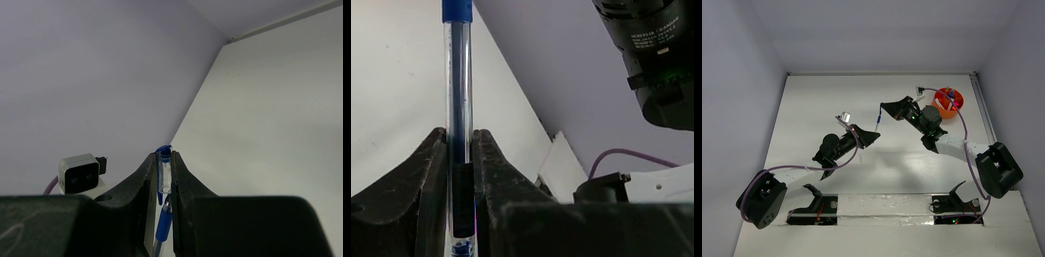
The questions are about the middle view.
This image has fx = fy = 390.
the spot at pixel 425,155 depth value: 110 millimeters
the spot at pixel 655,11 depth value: 231 millimeters
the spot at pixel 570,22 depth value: 724 millimeters
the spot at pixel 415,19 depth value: 497 millimeters
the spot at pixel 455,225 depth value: 128 millimeters
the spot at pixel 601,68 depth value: 744 millimeters
